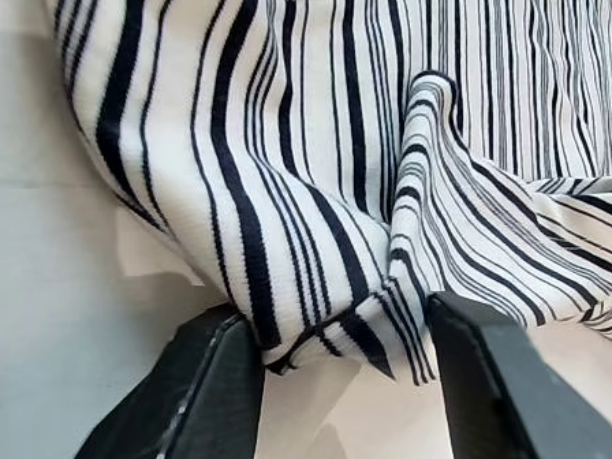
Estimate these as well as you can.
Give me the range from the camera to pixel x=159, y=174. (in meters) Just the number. 0.085
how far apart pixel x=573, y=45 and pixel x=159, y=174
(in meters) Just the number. 0.251
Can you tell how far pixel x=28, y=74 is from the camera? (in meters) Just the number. 0.089
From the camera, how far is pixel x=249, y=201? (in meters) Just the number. 0.089
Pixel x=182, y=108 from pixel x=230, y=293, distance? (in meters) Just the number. 0.040
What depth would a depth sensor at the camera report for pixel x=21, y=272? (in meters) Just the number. 0.083
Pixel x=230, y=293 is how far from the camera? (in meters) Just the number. 0.082
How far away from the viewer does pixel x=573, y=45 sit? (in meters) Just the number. 0.233
